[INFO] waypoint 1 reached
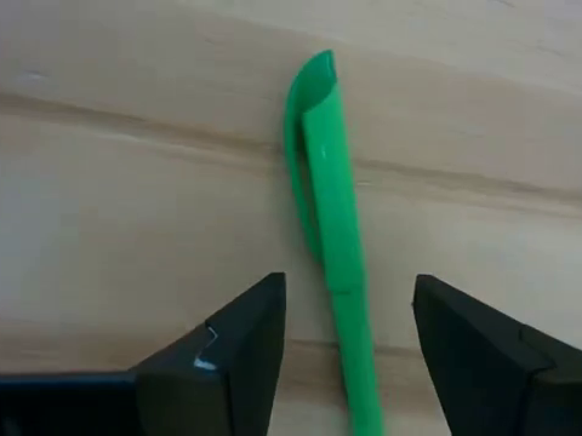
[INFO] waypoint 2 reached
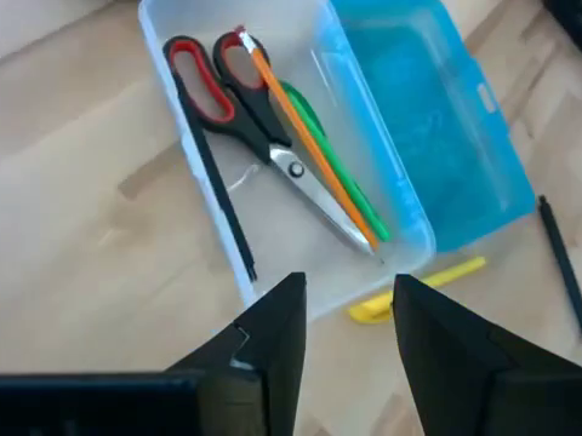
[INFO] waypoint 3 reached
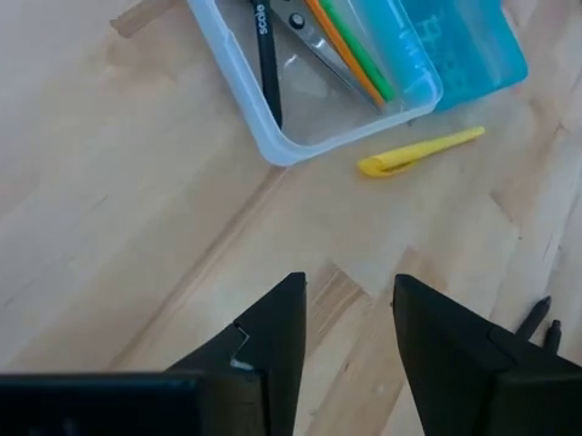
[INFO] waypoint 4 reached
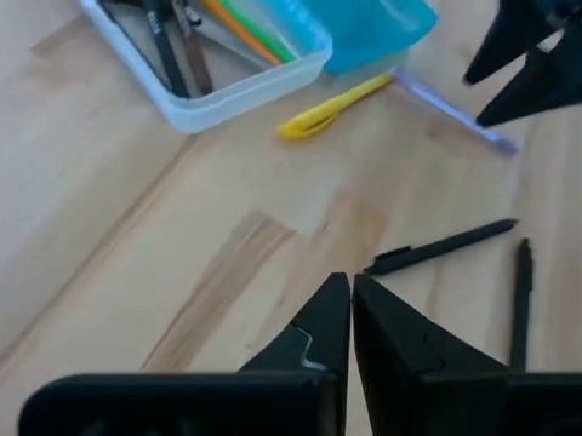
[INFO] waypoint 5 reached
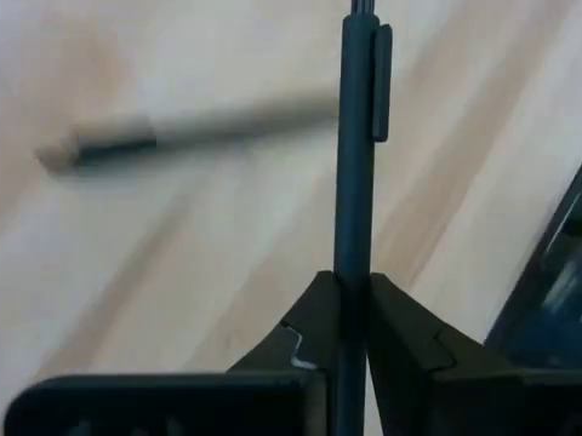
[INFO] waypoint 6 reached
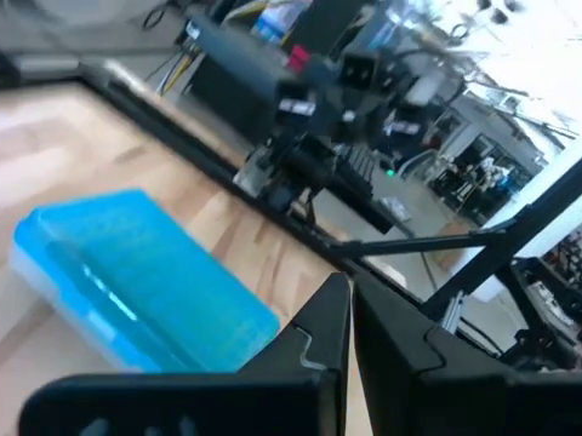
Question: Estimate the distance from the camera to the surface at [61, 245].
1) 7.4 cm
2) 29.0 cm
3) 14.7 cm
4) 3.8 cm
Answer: 2

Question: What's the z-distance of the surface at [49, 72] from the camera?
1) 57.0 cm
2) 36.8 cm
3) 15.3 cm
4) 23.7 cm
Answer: 1

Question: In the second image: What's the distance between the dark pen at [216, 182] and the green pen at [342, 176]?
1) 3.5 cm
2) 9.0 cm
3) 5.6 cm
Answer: 2

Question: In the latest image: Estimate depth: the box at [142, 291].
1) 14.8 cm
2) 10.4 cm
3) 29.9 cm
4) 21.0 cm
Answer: 3

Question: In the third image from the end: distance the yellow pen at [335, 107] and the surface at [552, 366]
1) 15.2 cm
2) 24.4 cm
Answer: 2

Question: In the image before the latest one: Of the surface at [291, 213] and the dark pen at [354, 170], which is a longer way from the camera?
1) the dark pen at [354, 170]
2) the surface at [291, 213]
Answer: 2

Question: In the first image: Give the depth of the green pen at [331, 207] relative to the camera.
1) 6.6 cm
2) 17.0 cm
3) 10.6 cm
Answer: 3

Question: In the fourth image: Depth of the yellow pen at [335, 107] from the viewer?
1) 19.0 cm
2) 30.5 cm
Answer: 2

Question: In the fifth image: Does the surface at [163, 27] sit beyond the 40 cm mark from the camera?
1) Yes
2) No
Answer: 2

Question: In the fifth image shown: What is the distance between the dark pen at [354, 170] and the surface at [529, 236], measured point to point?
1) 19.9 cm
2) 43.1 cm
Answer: 1

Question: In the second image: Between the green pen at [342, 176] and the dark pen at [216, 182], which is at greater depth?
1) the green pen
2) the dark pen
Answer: 1

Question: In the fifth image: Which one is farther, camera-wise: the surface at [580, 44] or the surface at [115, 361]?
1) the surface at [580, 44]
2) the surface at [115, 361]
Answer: 1

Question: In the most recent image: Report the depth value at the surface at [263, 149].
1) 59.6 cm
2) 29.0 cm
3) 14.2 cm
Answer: 1

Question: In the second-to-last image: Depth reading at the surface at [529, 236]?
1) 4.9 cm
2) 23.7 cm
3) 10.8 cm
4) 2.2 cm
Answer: 2

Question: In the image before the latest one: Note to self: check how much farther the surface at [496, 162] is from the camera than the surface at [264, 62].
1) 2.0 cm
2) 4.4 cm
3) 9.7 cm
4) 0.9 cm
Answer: 2

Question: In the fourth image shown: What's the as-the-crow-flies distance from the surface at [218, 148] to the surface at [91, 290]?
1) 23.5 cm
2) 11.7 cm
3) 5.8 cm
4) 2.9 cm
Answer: 2

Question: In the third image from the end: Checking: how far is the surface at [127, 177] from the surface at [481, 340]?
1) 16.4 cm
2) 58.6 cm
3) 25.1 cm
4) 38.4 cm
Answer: 3

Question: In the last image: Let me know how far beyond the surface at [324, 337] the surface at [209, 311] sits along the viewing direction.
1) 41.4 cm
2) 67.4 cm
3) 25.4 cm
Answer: 3

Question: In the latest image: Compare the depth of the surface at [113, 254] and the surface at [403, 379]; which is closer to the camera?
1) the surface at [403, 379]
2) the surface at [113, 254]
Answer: 1

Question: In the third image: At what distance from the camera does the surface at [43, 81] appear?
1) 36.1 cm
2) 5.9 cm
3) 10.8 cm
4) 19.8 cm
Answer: 4

